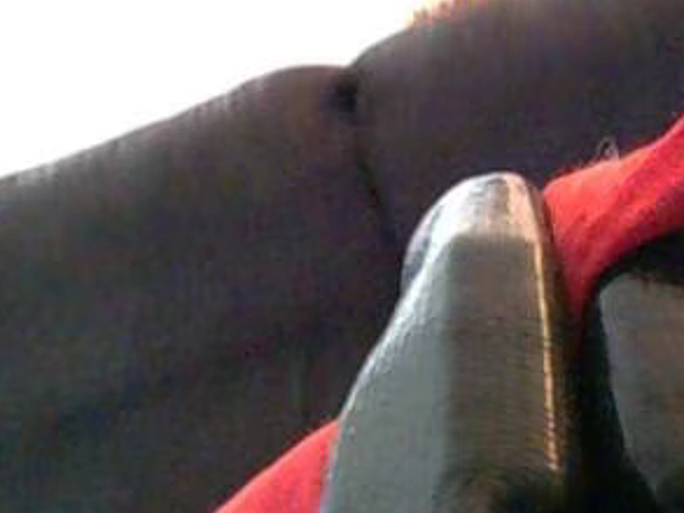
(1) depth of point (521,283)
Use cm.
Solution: Point (521,283) sits about 6.7 centimeters away.
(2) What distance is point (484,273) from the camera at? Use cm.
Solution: 6.8 centimeters.
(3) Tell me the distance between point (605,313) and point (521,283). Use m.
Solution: Estimated: 0.007 meters.
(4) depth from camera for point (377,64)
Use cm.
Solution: I'd estimate 70.6 centimeters.
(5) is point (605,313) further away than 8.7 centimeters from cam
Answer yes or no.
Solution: No
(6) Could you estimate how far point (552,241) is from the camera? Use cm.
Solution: The camera is 7.3 centimeters from point (552,241).
